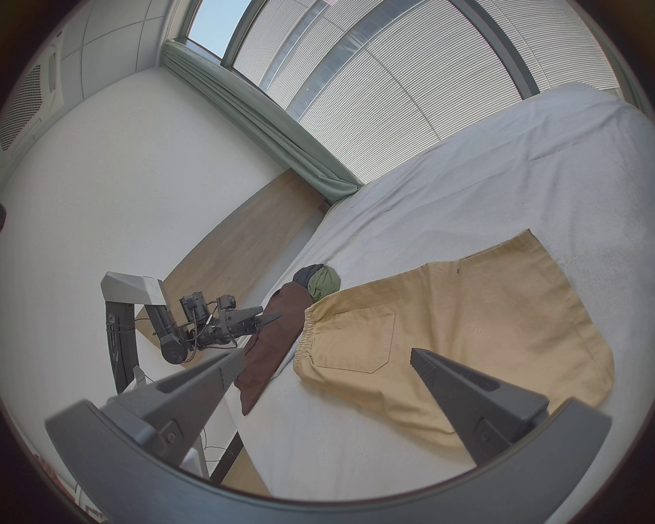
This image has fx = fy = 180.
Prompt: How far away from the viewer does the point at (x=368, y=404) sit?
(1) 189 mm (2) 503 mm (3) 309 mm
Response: (1) 189 mm

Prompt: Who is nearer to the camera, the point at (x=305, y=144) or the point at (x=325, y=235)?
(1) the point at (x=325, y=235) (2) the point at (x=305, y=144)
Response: (1) the point at (x=325, y=235)

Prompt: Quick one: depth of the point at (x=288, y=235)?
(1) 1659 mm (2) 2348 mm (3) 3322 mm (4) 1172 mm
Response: (4) 1172 mm

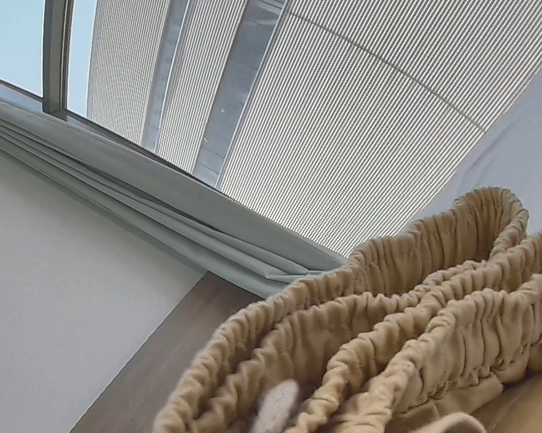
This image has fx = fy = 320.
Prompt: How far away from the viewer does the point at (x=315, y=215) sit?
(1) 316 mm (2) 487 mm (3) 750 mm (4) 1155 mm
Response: (4) 1155 mm

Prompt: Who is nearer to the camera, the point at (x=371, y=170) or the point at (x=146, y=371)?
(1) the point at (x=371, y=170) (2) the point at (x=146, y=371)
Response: (2) the point at (x=146, y=371)

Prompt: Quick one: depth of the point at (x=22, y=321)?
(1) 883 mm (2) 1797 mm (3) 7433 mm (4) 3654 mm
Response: (1) 883 mm

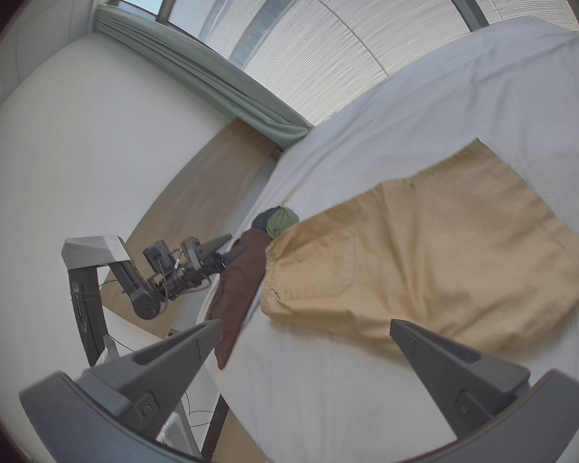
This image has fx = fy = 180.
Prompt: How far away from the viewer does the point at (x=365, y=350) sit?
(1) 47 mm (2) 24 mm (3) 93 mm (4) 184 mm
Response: (4) 184 mm

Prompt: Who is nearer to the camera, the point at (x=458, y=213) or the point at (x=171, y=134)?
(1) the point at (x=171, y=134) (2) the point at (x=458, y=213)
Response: (2) the point at (x=458, y=213)

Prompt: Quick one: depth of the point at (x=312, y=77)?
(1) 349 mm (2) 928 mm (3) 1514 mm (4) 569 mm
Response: (2) 928 mm

